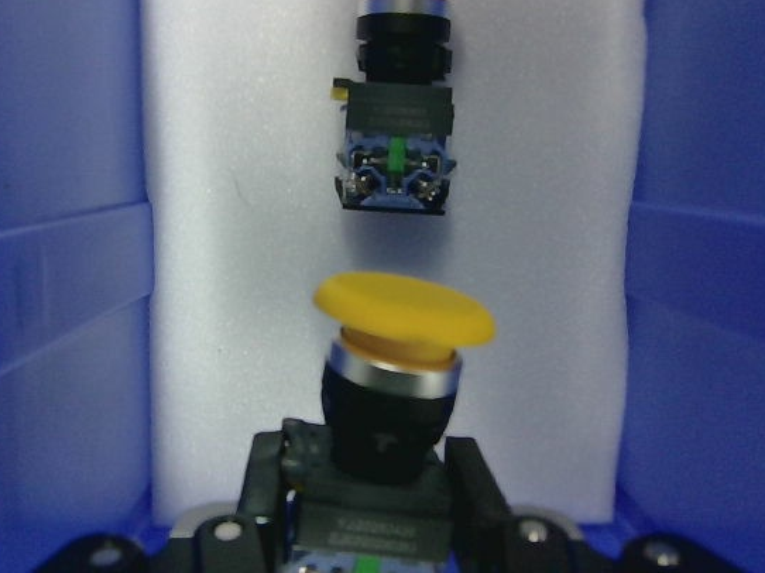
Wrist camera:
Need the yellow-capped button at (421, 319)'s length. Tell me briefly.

Probably 4.0 centimeters.

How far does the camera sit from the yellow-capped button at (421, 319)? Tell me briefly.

13.8 centimeters.

